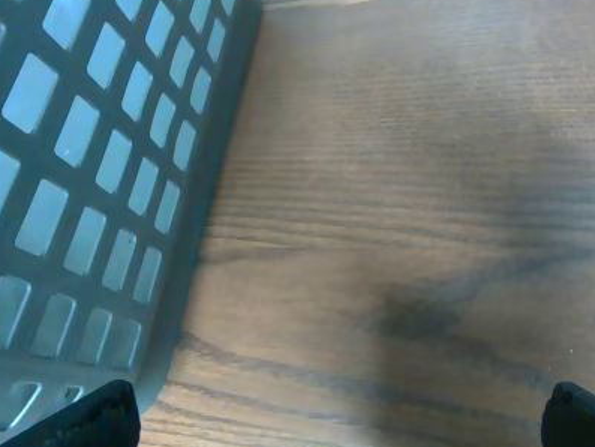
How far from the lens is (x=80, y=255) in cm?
19.0

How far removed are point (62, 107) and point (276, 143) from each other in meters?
0.141

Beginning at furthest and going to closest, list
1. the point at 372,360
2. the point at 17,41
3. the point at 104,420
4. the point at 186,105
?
1. the point at 186,105
2. the point at 372,360
3. the point at 17,41
4. the point at 104,420

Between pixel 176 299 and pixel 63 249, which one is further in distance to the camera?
pixel 176 299

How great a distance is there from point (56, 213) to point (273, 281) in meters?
0.116

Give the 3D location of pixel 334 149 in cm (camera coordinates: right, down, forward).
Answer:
(2.2, -4.3, 28.2)

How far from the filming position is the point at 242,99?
32.4 cm

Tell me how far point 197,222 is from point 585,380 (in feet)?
0.685

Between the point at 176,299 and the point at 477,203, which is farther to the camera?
the point at 176,299

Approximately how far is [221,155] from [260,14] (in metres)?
0.118

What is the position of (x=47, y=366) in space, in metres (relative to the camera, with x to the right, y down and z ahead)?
(-0.087, 0.050, 0.174)

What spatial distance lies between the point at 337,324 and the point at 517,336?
0.084 m

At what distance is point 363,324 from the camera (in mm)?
235

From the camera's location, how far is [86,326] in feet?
0.632

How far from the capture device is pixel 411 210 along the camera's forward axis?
250mm

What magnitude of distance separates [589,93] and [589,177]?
49mm

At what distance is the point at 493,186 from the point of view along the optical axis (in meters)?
0.240

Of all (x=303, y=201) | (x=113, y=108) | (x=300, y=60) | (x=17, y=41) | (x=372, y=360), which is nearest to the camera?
(x=17, y=41)

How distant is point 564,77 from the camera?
0.819 ft

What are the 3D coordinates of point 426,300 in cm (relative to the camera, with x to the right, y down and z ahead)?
(6.2, 3.7, 22.9)

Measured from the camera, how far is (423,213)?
0.247 m

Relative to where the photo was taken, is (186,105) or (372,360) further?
(186,105)

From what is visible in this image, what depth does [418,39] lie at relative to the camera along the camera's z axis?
0.962 ft
